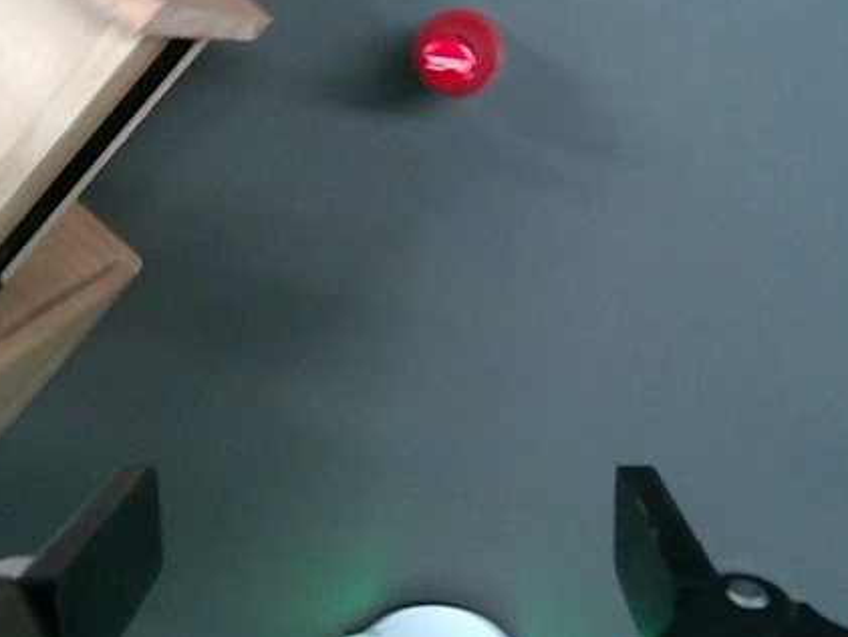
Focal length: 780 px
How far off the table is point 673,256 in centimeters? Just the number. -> 0.0
